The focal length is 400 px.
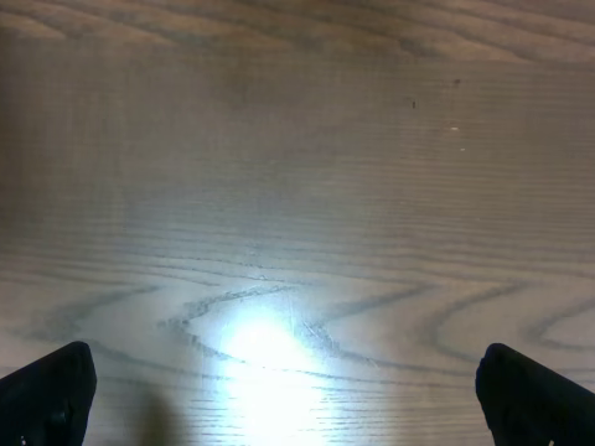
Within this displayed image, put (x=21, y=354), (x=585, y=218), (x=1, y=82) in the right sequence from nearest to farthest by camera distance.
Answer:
1. (x=1, y=82)
2. (x=21, y=354)
3. (x=585, y=218)

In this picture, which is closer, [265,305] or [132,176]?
[132,176]

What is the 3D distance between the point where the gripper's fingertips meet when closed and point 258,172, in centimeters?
22.7

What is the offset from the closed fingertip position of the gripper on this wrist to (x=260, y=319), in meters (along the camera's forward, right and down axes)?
(0.232, -0.026, 0.044)

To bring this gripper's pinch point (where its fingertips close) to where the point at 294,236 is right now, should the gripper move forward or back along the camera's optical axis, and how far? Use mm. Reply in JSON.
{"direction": "forward", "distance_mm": 224}

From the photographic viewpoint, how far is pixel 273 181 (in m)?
0.311

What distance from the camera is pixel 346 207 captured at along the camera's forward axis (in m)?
0.320

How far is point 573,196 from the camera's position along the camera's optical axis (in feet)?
1.106

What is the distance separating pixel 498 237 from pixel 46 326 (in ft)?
1.225

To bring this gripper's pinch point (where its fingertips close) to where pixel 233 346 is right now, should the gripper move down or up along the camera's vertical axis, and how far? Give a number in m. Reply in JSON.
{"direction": "down", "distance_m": 0.067}

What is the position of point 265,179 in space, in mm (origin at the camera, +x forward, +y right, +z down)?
(310, -24, -34)

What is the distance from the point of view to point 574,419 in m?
0.065

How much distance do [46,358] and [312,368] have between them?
0.283 metres

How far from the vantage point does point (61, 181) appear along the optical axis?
0.969ft

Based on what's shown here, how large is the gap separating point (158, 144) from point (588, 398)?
0.290 m

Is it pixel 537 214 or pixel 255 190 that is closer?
pixel 255 190

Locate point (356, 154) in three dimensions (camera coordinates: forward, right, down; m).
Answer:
(0.314, 0.045, -0.053)

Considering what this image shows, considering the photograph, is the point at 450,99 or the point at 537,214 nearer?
the point at 450,99

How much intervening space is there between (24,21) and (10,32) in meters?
0.013

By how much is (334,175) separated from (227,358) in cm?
17.3

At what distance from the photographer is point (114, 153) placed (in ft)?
0.971

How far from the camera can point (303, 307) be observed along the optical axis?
1.081 ft

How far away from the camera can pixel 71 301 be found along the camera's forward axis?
31.0cm

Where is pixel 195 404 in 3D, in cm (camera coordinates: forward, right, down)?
(33.3, -8.6, 15.2)

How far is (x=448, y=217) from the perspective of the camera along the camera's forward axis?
329 millimetres

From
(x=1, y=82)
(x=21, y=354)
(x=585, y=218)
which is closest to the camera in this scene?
(x=1, y=82)

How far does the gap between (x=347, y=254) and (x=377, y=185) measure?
0.060m
